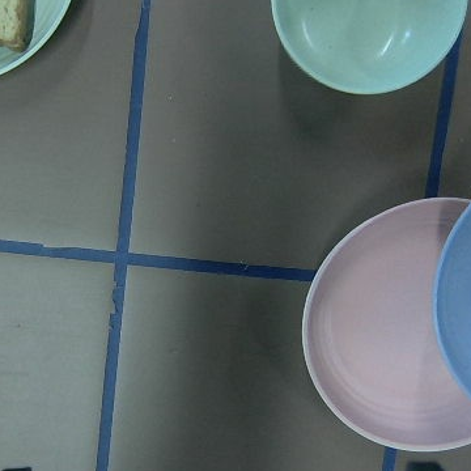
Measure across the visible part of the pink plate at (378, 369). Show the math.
Actual span ≈ 19.0 cm
Edges: (377, 216), (410, 449)
Span in the image = √((410 − 377)² + (449 − 216)²) = 235 px
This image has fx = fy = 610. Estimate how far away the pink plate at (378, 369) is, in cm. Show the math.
Distance from the camera = focal length × actual span ÷ span in the image = 610 × 19.0 ÷ 235 = 49.3 cm
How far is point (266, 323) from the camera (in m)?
0.50
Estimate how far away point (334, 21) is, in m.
0.47
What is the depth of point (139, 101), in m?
0.48
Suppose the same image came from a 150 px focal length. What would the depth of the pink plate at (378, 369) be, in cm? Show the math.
Distance from the camera = focal length × actual span ÷ span in the image = 150 × 19.0 ÷ 235 = 12.1 cm
